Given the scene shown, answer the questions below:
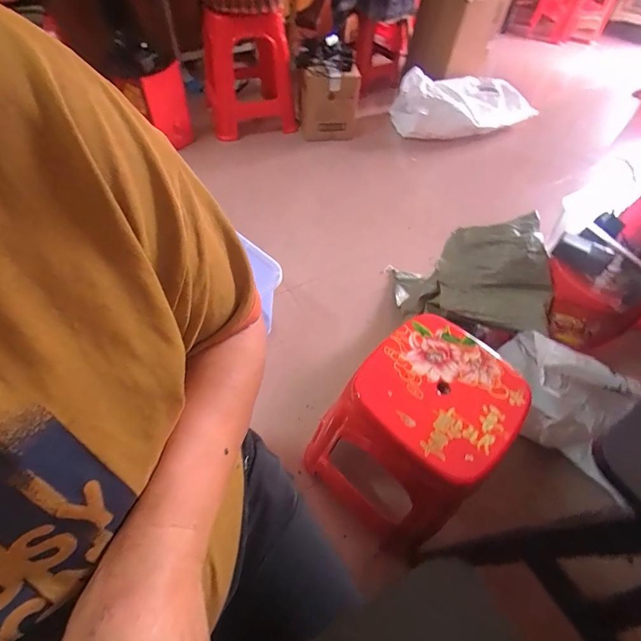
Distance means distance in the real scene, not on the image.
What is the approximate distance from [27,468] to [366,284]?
129.2 centimetres

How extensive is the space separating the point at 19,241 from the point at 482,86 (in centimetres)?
222.9

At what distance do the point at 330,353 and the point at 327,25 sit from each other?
5.397 ft

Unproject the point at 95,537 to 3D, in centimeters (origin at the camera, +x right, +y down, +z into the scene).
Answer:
(-11.5, 11.0, 19.5)

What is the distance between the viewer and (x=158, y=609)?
7.00 inches

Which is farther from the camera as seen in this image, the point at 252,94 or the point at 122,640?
the point at 252,94

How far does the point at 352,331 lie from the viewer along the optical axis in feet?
4.268

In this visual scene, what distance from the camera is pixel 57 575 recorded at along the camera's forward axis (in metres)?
0.189

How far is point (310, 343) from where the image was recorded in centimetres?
128.4

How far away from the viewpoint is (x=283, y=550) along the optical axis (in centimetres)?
41.1

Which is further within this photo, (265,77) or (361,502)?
(265,77)

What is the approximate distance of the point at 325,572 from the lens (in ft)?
1.336

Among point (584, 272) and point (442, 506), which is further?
point (584, 272)

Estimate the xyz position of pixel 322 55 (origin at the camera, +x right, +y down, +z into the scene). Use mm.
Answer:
(6, -1079, 1556)

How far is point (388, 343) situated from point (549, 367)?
428mm

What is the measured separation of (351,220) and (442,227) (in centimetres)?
37.8

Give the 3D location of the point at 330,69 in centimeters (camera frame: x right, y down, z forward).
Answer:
(4.3, -101.8, 155.4)

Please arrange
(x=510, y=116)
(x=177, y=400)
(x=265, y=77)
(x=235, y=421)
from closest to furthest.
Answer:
(x=177, y=400) < (x=235, y=421) < (x=510, y=116) < (x=265, y=77)

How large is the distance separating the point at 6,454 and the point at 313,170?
69.70 inches

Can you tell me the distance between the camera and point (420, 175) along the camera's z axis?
1.680m

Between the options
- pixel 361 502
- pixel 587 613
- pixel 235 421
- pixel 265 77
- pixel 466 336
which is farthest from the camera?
pixel 265 77

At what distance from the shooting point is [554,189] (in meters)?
1.594

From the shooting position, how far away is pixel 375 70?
77.79 inches
